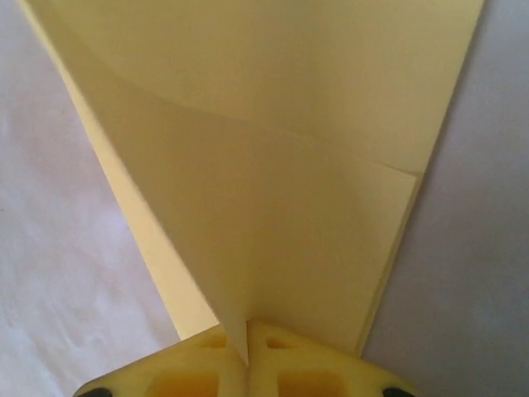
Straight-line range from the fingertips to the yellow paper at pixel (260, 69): 6 cm.
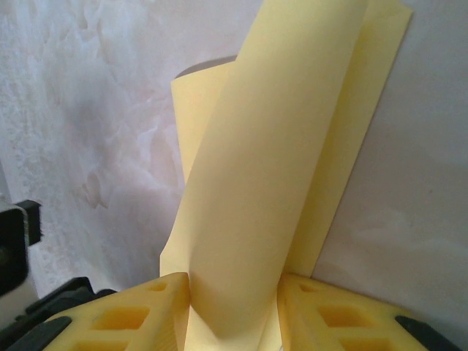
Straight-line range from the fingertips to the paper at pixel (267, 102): 6 cm.
